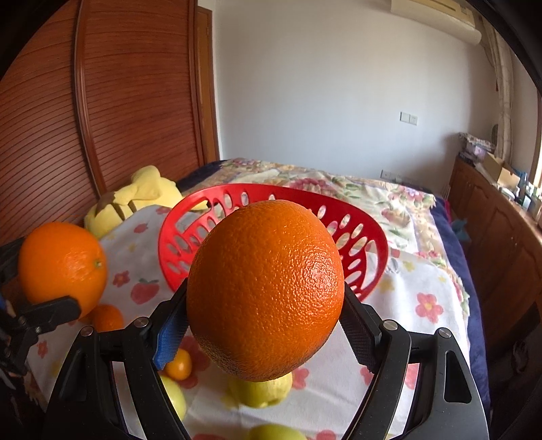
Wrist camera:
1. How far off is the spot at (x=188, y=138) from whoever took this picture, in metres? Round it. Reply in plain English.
About 1.1 m.
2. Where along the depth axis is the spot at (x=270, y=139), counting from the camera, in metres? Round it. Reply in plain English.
2.0 m, roughly.
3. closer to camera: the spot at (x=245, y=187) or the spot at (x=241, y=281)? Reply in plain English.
the spot at (x=241, y=281)
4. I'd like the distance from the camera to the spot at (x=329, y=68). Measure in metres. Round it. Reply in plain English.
Around 1.4 m.
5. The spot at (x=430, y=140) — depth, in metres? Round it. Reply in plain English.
It's 1.3 m away.
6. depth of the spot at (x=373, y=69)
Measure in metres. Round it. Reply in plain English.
Estimated at 1.2 m.
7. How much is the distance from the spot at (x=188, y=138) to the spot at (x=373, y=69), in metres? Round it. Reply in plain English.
1.6 m
